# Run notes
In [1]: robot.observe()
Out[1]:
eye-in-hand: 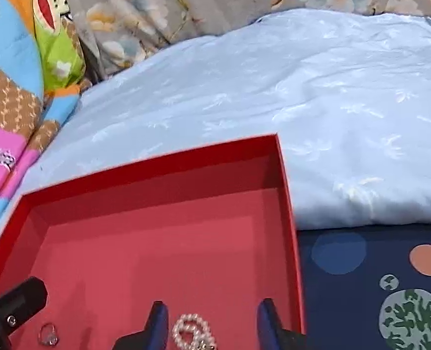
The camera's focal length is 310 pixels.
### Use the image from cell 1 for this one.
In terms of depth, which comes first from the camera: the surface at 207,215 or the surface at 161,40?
surface at 207,215

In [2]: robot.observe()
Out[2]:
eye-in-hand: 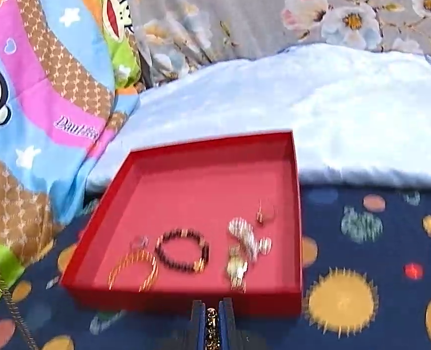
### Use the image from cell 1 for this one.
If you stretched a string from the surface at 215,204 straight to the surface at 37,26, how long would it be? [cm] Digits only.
80.3

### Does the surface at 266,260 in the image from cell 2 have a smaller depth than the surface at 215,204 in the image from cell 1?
No

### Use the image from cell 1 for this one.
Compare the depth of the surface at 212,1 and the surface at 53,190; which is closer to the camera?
surface at 53,190

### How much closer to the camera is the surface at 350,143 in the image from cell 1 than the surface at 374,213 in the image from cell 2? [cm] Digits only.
7.7

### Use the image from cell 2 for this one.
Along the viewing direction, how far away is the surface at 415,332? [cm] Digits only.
19.5

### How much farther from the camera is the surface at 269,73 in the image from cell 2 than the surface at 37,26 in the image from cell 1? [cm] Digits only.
28.5

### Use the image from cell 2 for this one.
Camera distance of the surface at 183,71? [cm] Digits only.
123.4

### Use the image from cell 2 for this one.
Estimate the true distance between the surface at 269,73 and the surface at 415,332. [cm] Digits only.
89.9

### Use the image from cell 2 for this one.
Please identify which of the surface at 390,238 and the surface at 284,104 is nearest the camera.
surface at 390,238

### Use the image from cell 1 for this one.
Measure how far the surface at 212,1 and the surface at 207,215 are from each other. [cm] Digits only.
85.6

